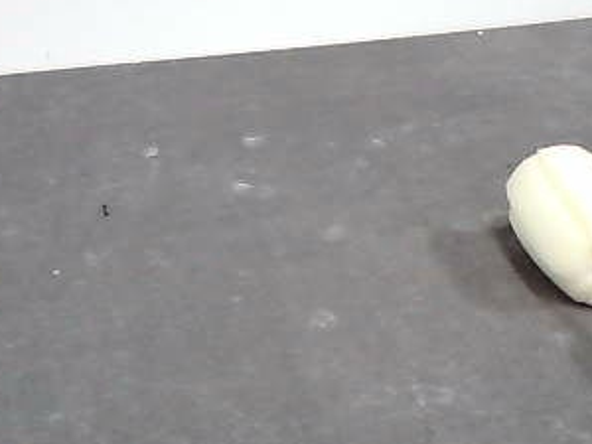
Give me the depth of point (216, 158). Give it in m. Close to 0.561 metres.
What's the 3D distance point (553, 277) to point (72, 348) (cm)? That's roughly 20.9 centimetres.
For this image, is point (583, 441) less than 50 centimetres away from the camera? yes
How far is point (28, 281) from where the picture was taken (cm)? Its depth is about 43.6 centimetres.
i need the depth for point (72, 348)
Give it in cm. The depth is 38.3 centimetres.
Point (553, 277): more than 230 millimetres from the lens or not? yes
